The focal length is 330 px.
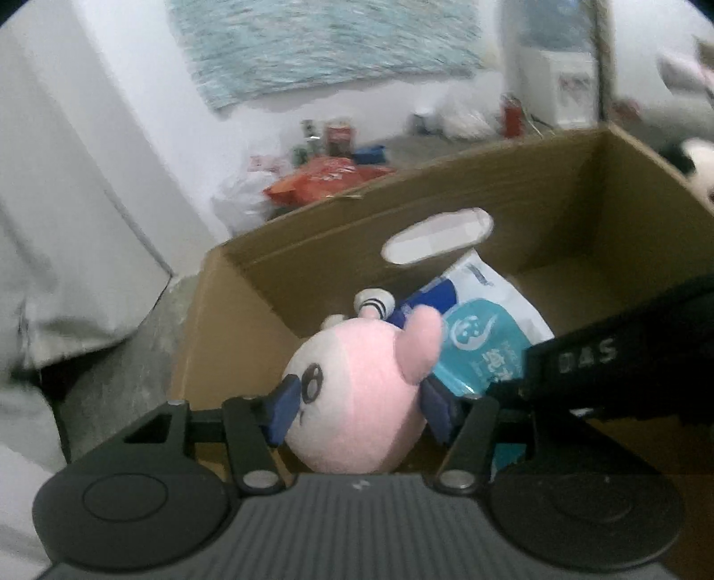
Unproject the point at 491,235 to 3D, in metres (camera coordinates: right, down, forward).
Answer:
(0.096, -0.046, 0.225)

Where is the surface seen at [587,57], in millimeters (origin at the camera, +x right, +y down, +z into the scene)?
(941, -994, 844)

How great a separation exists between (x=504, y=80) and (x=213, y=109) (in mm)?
1308

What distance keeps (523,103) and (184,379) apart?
66.37 inches

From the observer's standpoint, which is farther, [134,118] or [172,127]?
[172,127]

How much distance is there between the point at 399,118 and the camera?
132.3cm

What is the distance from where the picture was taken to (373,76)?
46.10 inches

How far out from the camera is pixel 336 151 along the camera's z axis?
1.356 m

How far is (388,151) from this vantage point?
1.300 m

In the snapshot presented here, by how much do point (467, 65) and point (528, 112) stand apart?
371 millimetres

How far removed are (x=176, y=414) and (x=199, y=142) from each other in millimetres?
1246

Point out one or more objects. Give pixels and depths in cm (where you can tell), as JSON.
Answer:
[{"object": "pink plush", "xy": [357, 397]}, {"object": "box", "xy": [313, 286], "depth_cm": 24.9}]

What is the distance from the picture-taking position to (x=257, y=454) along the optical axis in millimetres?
68

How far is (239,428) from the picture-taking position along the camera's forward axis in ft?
0.259

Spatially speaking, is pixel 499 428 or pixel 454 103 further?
pixel 454 103

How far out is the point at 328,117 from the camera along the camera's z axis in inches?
50.94

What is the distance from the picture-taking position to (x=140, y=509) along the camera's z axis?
1.62 inches

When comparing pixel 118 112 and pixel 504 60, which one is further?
pixel 504 60
